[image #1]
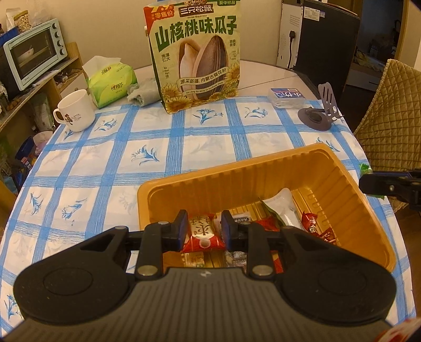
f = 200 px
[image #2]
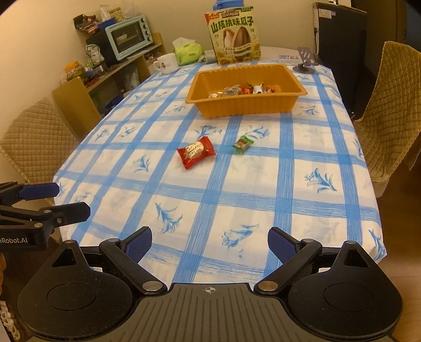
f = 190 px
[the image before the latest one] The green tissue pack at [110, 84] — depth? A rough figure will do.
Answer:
The depth of the green tissue pack at [110, 84] is 0.46 m.
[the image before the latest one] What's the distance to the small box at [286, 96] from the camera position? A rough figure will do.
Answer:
The small box at [286, 96] appears at a camera distance of 0.41 m.
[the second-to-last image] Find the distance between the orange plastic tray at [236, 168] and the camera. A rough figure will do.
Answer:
The orange plastic tray at [236, 168] has a depth from the camera of 0.23 m.
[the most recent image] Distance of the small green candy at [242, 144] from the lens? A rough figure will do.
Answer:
The z-distance from the camera to the small green candy at [242, 144] is 0.37 m.
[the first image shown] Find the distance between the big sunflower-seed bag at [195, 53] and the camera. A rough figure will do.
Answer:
The big sunflower-seed bag at [195, 53] is at a depth of 0.34 m.
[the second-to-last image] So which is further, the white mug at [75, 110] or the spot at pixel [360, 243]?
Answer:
Between the spot at pixel [360, 243] and the white mug at [75, 110], the one that lies farther from the camera is the white mug at [75, 110].
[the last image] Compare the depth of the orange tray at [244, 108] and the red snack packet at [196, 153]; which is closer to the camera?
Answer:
Out of the orange tray at [244, 108] and the red snack packet at [196, 153], closest to the camera is the red snack packet.
